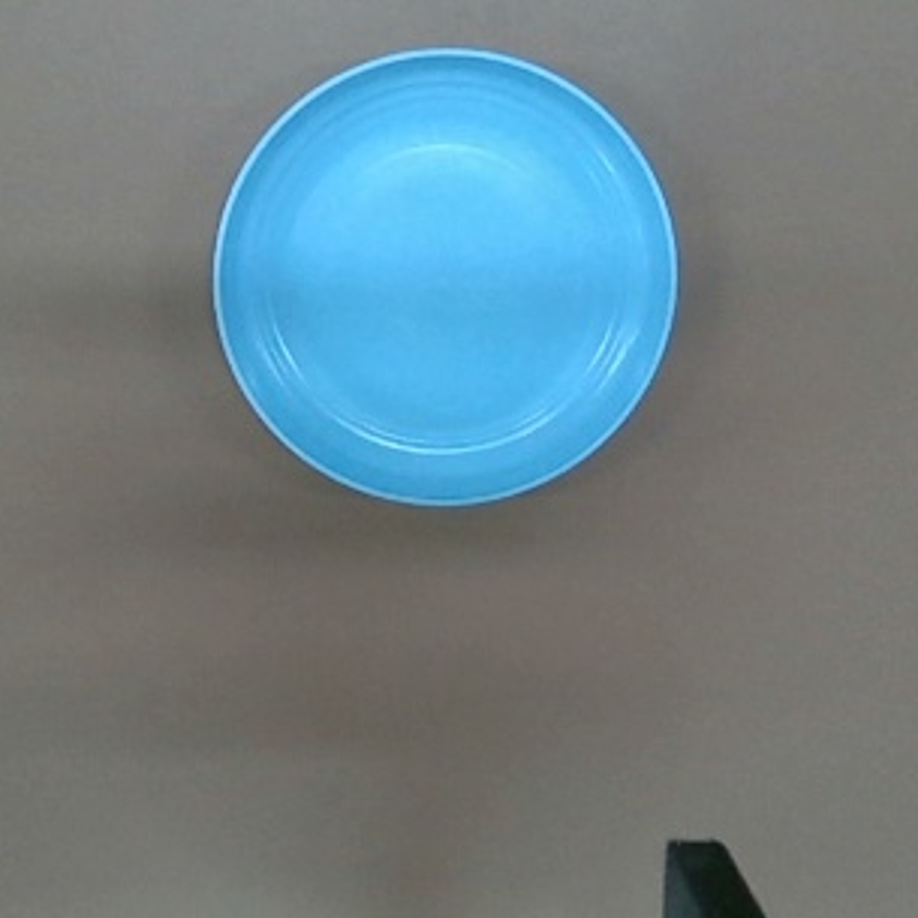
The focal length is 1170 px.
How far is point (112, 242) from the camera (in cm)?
51.2
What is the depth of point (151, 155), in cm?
50.1
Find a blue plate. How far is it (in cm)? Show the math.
Location: (443, 254)
Opposite edges: (215, 276), (675, 276)
Size in the image = 675 − 215 = 460 px
Real size ≈ 19.7 cm
Distance from the camera = focal length × real size ÷ size in the image = 1170 × 19.7 ÷ 460 = 50.1 cm
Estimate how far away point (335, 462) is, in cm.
52.5
